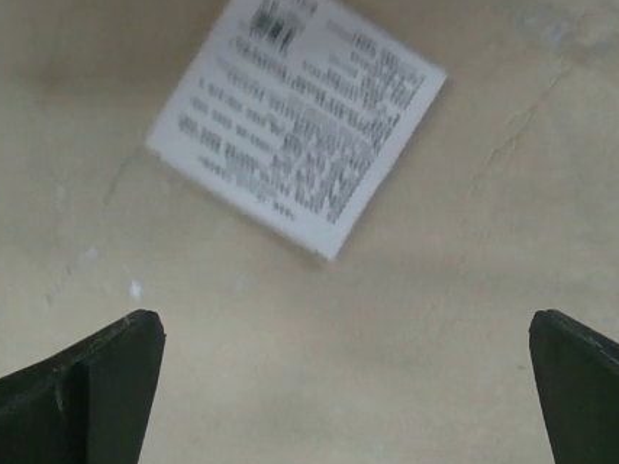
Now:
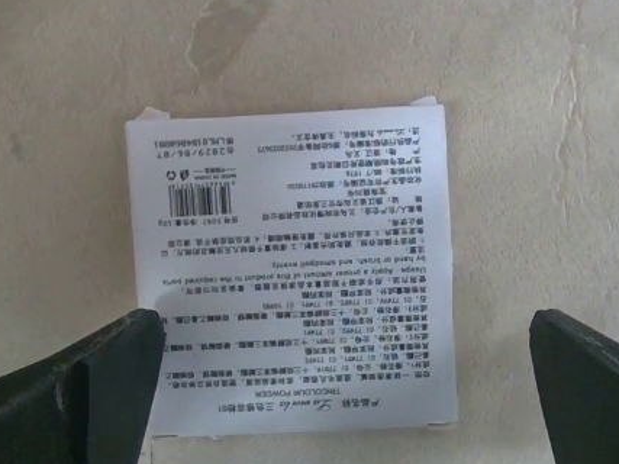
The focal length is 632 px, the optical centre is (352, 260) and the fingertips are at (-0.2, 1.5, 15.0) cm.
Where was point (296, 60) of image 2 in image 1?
out of view
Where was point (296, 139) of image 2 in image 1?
[354, 33]
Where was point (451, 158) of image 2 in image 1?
[430, 110]
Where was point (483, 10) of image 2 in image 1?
[504, 43]
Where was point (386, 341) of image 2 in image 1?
[323, 185]
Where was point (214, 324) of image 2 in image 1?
[230, 105]
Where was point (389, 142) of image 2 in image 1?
[403, 74]
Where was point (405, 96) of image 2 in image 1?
[429, 56]
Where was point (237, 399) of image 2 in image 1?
[213, 158]
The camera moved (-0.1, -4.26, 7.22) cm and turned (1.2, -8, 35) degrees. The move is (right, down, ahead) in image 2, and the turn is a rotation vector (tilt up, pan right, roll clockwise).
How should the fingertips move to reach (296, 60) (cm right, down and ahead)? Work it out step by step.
Same point in image 1: out of view, so can't triangulate
Estimated depth ~ 16.4 cm
Right of the camera = (x - centre x) * depth / focal length = (296 - 352) * 16.4 / 632 = -1.5 cm
Down from the camera = (y - centre y) * depth / focal length = (60 - 260) * 16.4 / 632 = -5.2 cm
From the fingertips = (right, down, depth) - fingertips = (-1.5, -5.2, 16.4) - (-0.2, 1.5, 15.0) = (-1.3, -6.7, 1.4) cm
Between the fingers? no
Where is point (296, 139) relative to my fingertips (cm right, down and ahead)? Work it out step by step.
Same point in image 1: (354, 33)
Lens distortion: small
With the camera's turn undone = (354, 33) rotated by (-1.2, 8, -35) degrees = (311, 62)
Parallax in y = 62 - 139 = -77 px
Pixels from centre = 62 - 260 = -198 px
Depth = (focal length * move down - pixels from centre * move ahead) / parallax = (632 * (-4.26) - (-198) * 7.22) / (-77) = (-2692.32 - (-1429.56)) / (-77) = -1262.76 / (-77) = 16.4 cm
Right of the camera = (x - centre x) * depth / focal length = (296 - 352) * 16.4 / 632 = -1.5 cm
Down from the camera = (y - centre y) * depth / focal length = (139 - 260) * 16.4 / 632 = -3.1 cm
From the fingertips = (right, down, depth) - fingertips = (-1.5, -3.1, 16.4) - (-0.2, 1.5, 15.0) = (-1.3, -4.6, 1.4) cm
Between the fingers? no
